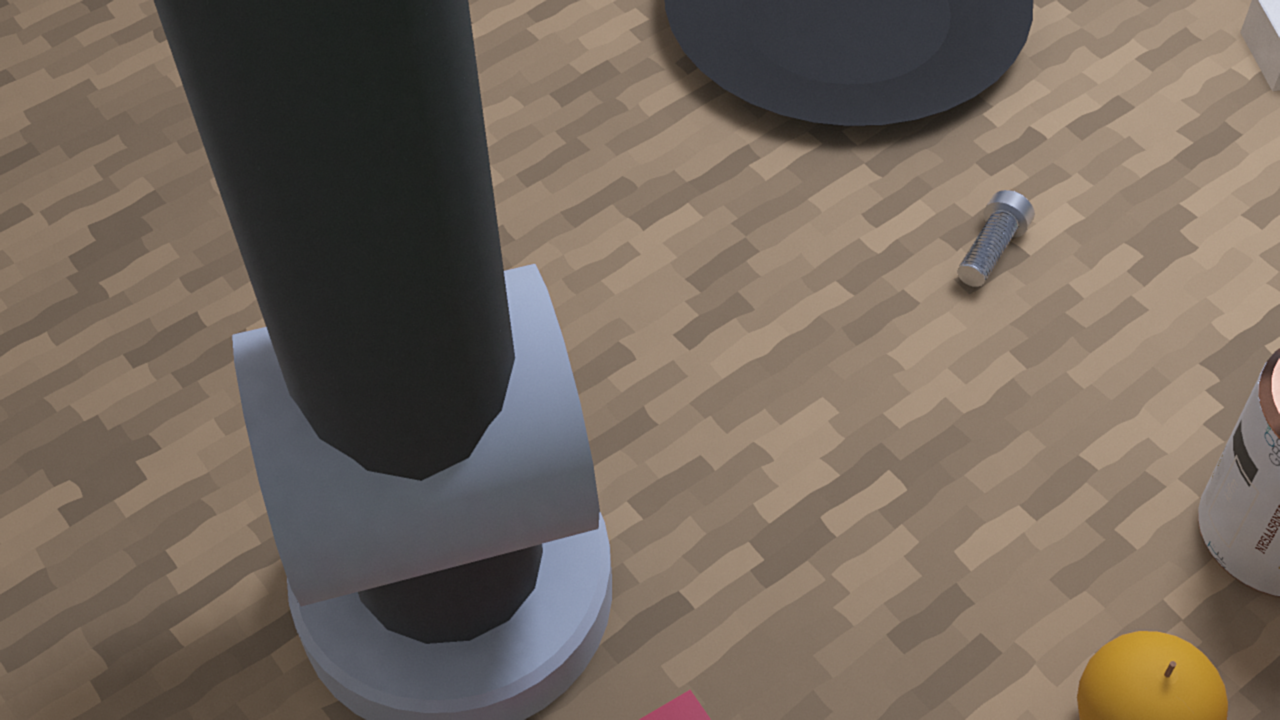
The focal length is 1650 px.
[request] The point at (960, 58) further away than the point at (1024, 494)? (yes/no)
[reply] Yes.
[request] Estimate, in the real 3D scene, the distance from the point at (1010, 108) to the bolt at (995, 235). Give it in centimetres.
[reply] 11.5
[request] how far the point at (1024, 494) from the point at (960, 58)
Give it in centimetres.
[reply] 28.6
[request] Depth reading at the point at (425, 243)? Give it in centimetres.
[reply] 49.7
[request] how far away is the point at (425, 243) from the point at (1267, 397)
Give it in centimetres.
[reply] 38.0
